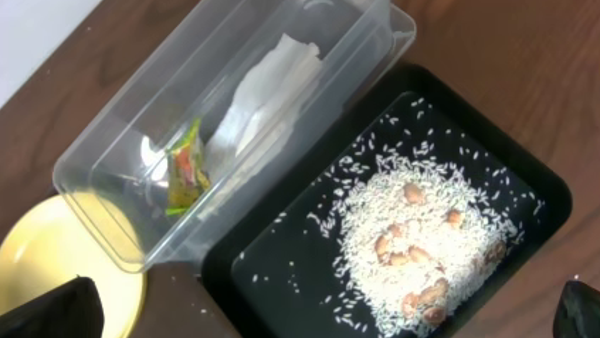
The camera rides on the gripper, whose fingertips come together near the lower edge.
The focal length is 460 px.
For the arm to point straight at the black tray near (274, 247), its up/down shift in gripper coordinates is 18.8 cm down.
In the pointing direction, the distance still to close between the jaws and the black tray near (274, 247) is 28.2 cm.
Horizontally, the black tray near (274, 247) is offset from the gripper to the left.
